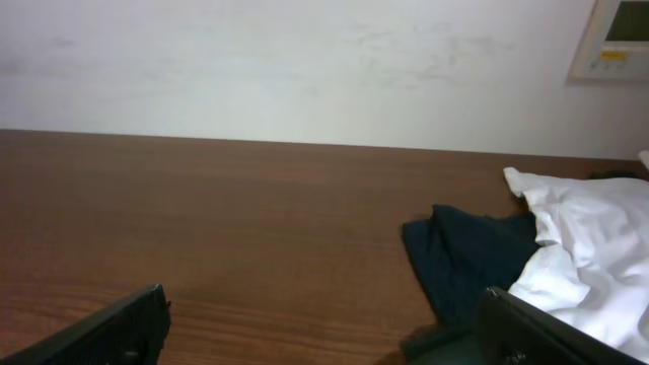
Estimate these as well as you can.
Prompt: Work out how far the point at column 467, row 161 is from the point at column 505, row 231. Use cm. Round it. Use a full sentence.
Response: The Euclidean distance from the point at column 467, row 161 to the point at column 505, row 231 measures 23 centimetres.

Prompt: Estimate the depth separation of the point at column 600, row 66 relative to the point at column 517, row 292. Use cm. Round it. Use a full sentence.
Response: Along the optical axis, the point at column 600, row 66 is offset behind the point at column 517, row 292 by 23 centimetres.

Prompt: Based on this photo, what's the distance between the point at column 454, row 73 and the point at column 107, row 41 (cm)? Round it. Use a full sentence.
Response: As the crow flies, the point at column 454, row 73 to the point at column 107, row 41 is 61 centimetres.

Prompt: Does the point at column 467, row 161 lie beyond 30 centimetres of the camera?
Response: yes

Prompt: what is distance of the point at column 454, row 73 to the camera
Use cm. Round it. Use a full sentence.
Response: The depth of the point at column 454, row 73 is 55 centimetres.

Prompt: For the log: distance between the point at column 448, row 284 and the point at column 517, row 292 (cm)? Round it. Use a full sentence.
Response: A straight line from the point at column 448, row 284 to the point at column 517, row 292 would be 6 centimetres long.

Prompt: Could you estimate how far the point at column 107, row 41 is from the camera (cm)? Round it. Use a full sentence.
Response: The point at column 107, row 41 appears at a camera distance of 58 centimetres.

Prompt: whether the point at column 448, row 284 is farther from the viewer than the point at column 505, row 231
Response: no

